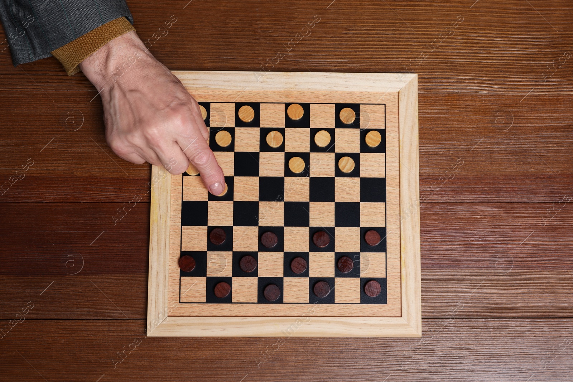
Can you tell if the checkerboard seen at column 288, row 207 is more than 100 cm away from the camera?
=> no
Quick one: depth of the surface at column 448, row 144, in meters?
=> The surface at column 448, row 144 sits about 0.505 m away.
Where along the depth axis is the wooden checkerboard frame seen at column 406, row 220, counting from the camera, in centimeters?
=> 49.0 cm or so.
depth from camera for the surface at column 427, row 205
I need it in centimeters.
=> The depth is 50.0 cm.
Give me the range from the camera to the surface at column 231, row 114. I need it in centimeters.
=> About 49.9 cm.
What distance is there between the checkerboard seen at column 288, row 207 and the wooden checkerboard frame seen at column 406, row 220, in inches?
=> It comes to 5.2 in.
